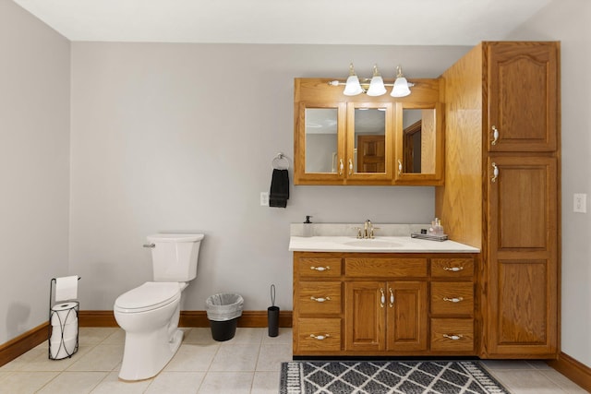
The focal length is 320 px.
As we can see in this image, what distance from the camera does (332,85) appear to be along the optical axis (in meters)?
2.56

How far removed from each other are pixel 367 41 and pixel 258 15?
3.12 ft

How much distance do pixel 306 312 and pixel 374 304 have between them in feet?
1.49

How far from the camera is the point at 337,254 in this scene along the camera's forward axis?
2.14 meters

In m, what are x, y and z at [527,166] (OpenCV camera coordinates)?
(1.48, -0.19, 2.06)

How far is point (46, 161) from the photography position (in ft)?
8.29

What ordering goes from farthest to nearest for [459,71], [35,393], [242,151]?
[242,151] > [459,71] > [35,393]

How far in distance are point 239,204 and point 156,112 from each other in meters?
1.06

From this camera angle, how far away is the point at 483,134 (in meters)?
2.08

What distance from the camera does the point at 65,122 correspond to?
8.87 ft

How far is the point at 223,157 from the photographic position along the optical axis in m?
2.78

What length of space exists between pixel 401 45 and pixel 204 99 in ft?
5.74

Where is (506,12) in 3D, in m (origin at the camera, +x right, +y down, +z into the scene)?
(1.51, -1.32, 2.32)

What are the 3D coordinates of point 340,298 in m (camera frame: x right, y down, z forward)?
(0.30, 0.67, 2.14)

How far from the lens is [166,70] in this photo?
277 cm

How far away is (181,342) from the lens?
2.47 metres

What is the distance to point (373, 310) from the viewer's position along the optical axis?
84.3 inches

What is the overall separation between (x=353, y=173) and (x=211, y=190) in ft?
3.95

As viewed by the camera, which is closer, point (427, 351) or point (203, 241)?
point (427, 351)

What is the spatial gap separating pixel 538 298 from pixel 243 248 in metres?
2.14

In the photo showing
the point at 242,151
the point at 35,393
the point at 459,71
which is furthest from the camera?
the point at 242,151

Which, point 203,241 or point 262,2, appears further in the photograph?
point 203,241

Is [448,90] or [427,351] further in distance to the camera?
[448,90]
